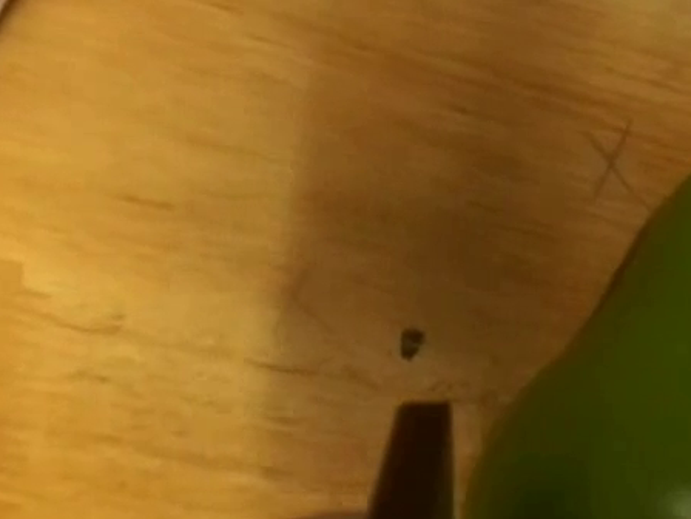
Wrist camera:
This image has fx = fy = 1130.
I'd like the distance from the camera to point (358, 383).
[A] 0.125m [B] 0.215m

B

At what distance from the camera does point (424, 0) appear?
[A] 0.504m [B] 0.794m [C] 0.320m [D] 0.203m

D

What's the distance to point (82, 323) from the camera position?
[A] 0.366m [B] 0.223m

B

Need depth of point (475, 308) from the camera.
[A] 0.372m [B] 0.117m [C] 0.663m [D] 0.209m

D

